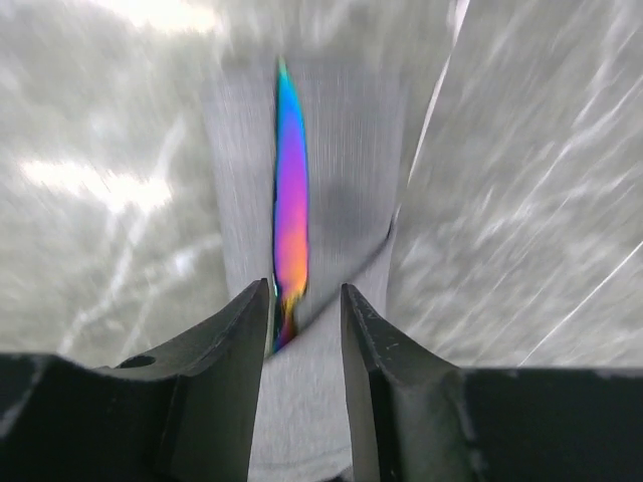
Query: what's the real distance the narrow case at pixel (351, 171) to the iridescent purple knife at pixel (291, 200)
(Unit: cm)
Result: Around 3.4 centimeters
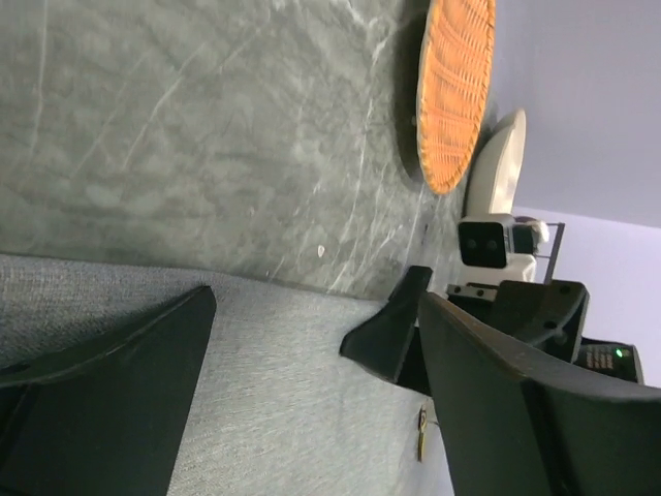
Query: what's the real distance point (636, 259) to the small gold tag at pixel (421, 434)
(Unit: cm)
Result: Around 61.0 centimeters
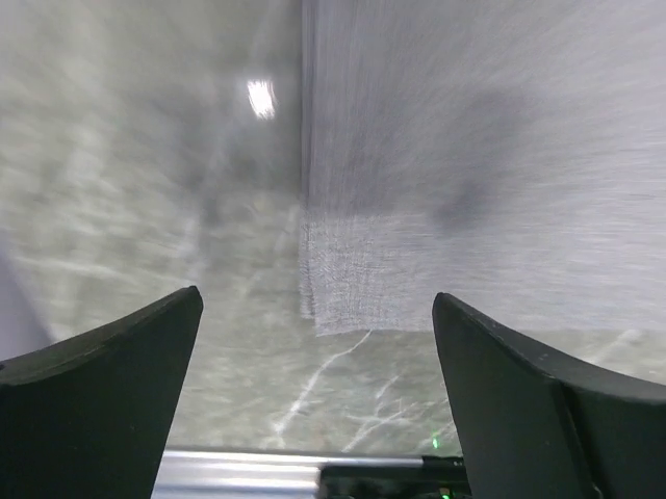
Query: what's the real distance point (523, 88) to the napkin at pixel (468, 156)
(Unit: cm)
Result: Around 2.9 centimeters
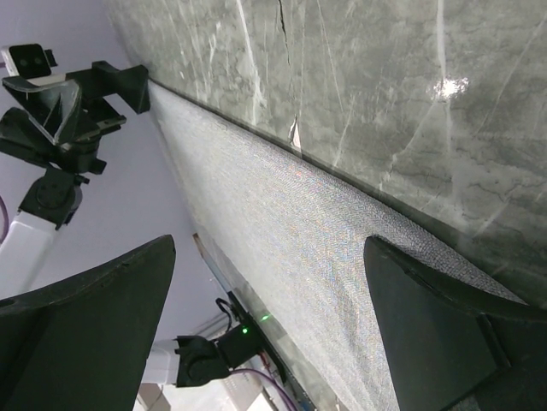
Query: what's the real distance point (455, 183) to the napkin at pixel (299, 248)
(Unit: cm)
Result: Around 14.4 centimeters
